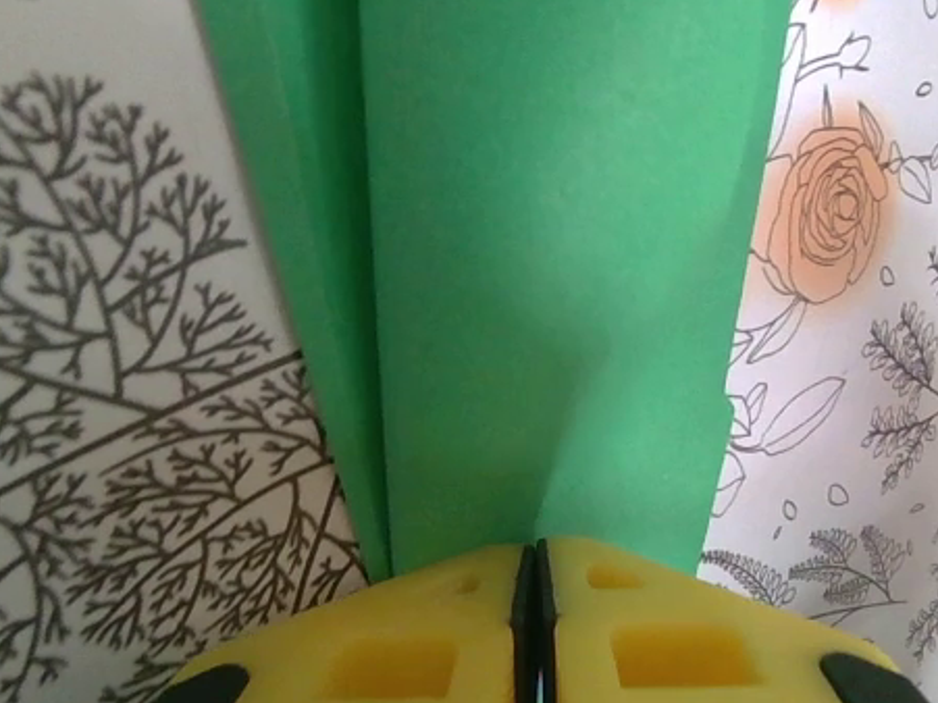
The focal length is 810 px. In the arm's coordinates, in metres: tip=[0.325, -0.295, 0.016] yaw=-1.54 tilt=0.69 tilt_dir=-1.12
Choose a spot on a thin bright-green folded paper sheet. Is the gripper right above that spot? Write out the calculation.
Thin bright-green folded paper sheet: pixel (552, 190)
Spot straight below the gripper: (524, 564)
Error right in the picture ~ 0.000 m
Error up in the picture ~ 0.044 m
Picture right, in the arm's axes = (cos(yaw), sin(yaw)) = (cos(-1.54), sin(-1.54)) = (0.031, -1.000)
Picture up, in the arm's axes = (-sin(yaw), cos(yaw)) = (1.000, 0.031)
Move = error right * picture right + error up * picture up = 0.000 * (0.031, -1.000) + 0.044 * (1.000, 0.031) = (0.044, 0.001) m
New position = tip + move = (0.325, -0.295) + (0.044, 0.001) = (0.369, -0.294) m
Length of the move = sqrt(0.044**2 + 0.001**2) = 0.044 m
Lined up (within 0.02 m)? 0.044 >= 0.02, so no
